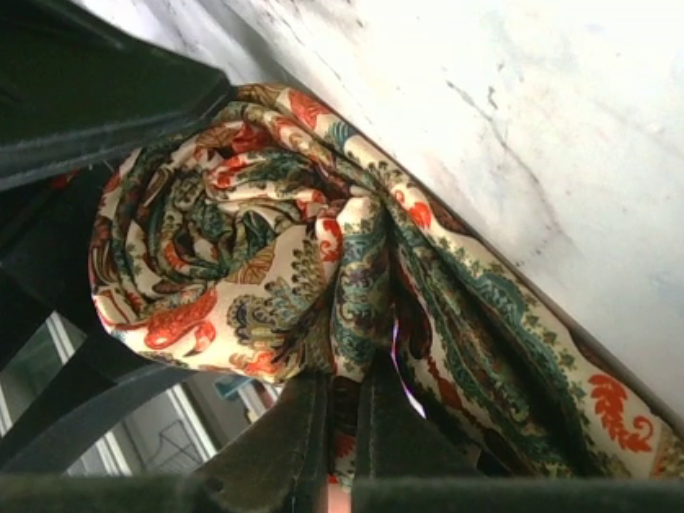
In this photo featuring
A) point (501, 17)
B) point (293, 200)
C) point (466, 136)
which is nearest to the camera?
point (501, 17)

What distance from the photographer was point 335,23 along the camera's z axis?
0.311 ft

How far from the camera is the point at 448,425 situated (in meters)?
0.110

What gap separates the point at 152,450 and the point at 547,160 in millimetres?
2538

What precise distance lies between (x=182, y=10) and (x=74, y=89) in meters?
0.078

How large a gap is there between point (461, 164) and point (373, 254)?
0.105 feet

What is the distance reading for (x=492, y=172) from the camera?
3.08 inches

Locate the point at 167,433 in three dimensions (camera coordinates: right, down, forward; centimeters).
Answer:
(-65.4, 66.6, 242.0)

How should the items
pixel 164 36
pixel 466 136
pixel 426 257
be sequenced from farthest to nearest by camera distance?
pixel 164 36 → pixel 426 257 → pixel 466 136

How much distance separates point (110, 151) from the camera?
12.6 centimetres

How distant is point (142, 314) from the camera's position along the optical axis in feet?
0.430

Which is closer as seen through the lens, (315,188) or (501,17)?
(501,17)

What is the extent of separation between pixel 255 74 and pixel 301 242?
0.193ft

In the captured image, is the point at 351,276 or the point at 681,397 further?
the point at 351,276

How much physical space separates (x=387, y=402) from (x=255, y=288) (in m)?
0.033

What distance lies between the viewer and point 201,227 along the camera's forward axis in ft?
0.453

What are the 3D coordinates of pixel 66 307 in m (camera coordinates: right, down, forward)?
(-0.086, 0.016, 0.205)

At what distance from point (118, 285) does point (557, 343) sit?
0.092m

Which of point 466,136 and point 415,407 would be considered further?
point 415,407

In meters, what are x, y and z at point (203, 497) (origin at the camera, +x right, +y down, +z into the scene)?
(-0.008, 0.014, 0.038)

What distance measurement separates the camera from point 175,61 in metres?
0.132

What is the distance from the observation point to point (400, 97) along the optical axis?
0.295 ft

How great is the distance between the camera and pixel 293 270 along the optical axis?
0.396 feet
